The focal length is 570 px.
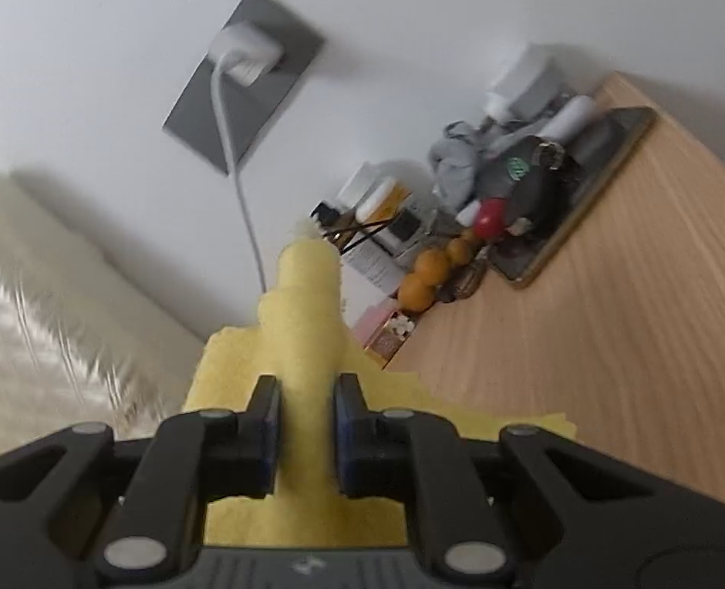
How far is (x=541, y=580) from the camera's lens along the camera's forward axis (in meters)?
0.054

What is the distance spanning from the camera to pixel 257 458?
9.3cm

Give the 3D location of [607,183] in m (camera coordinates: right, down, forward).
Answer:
(0.142, -0.061, 0.310)

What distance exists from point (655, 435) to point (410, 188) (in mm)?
378

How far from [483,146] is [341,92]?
13.9cm

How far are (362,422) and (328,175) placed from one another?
0.447 meters

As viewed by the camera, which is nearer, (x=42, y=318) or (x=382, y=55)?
(x=382, y=55)

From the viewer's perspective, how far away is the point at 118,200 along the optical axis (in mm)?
589

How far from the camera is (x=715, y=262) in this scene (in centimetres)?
19.2

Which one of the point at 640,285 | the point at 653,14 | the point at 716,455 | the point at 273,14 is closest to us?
the point at 716,455

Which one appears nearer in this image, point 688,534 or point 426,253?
point 688,534

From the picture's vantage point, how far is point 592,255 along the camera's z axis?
11.05 inches

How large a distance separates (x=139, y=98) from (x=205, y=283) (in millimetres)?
213

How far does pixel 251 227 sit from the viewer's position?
57.3cm

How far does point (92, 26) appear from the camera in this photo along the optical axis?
487 mm

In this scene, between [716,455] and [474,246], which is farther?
[474,246]

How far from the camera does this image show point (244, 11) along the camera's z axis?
0.454 metres

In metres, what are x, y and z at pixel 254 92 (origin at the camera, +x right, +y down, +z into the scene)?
(-0.096, -0.180, 0.493)

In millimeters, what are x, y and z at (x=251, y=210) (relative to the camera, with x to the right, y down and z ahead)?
(-109, -82, 564)

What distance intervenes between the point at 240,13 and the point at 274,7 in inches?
1.24

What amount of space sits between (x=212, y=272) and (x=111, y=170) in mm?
157

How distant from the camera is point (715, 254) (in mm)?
194

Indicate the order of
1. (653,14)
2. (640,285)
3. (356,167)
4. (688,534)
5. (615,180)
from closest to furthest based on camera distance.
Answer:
1. (688,534)
2. (640,285)
3. (615,180)
4. (653,14)
5. (356,167)
